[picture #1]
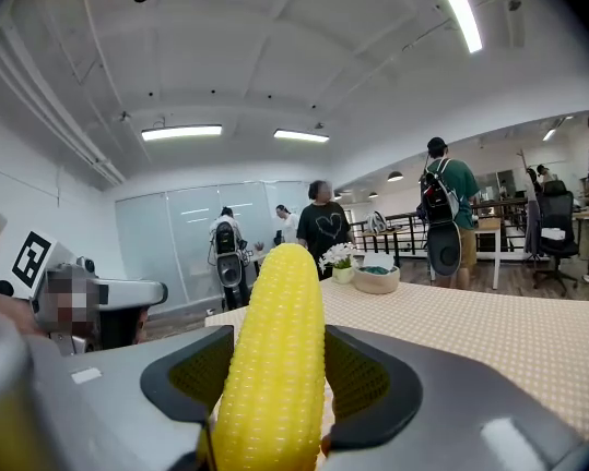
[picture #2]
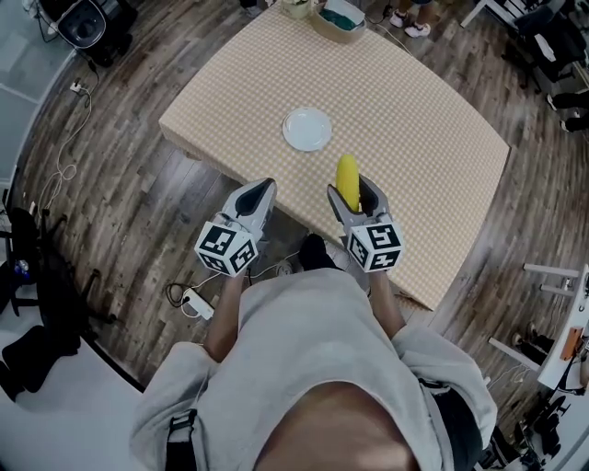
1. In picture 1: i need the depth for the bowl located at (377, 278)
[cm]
Around 60 centimetres
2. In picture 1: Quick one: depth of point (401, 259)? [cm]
Around 339 centimetres
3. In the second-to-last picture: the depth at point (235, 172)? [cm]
Around 341 centimetres
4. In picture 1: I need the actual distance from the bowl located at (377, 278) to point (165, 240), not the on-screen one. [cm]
Around 342 centimetres
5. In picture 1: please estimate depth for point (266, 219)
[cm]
Around 372 centimetres
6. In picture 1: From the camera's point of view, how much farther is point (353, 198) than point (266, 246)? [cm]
Around 292 centimetres
